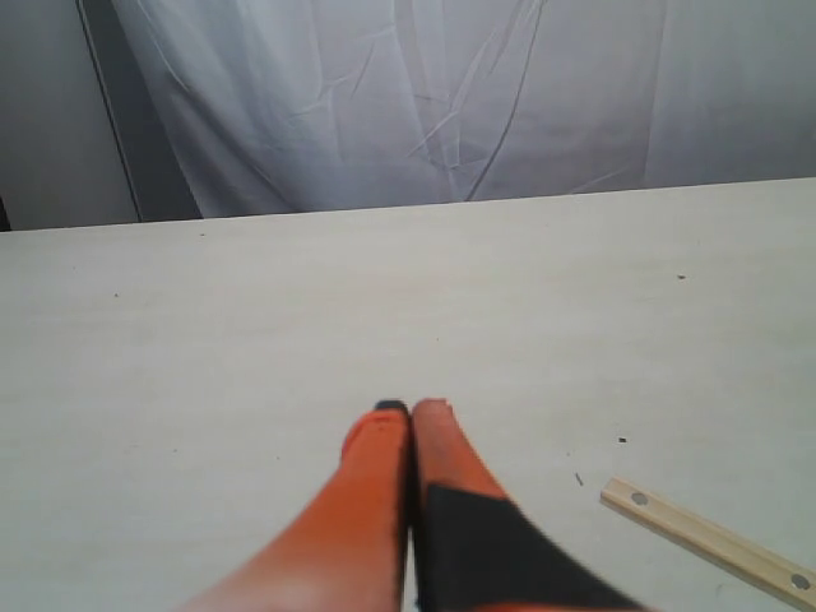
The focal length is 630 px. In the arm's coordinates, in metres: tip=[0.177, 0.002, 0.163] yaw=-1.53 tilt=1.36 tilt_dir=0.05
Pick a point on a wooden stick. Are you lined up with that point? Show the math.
Wooden stick: at (783, 579)
Going straight down, the gripper lands: below the image
Error right in the image ≈ 0.170 m
Error up in the image ≈ 0.089 m
Image right, in the arm's axes = (cos(yaw), sin(yaw)) = (cos(-1.53), sin(-1.53)) = (0.041, -0.999)
Image up, in the arm's axes = (-sin(yaw), cos(yaw)) = (0.999, 0.041)
Move = error right · image right + error up · image up = 0.170 · (0.041, -0.999) + 0.089 · (0.999, 0.041) = (0.096, -0.166) m
New position = tip + move = (0.177, 0.002) + (0.096, -0.166) = (0.273, -0.164) m
Distance to move = √(0.096² + (-0.166)²) = 0.192 m
Lined up (within 0.02 m)? 0.192 ≥ 0.02, so no
